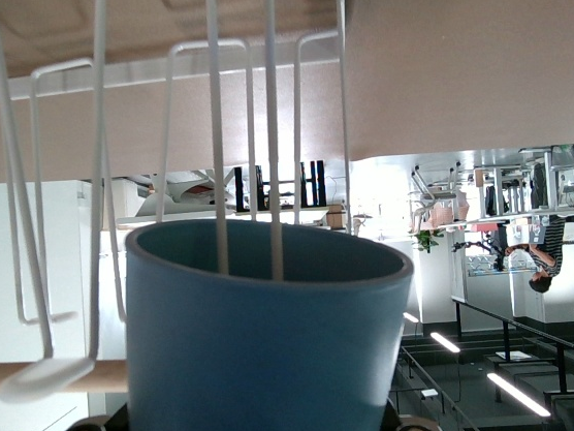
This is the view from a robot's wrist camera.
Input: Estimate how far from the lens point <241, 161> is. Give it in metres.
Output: 0.539
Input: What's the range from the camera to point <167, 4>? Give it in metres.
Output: 0.195
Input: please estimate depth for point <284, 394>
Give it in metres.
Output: 0.077
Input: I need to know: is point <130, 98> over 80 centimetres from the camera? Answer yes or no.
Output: no
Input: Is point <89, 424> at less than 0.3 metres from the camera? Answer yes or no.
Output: yes
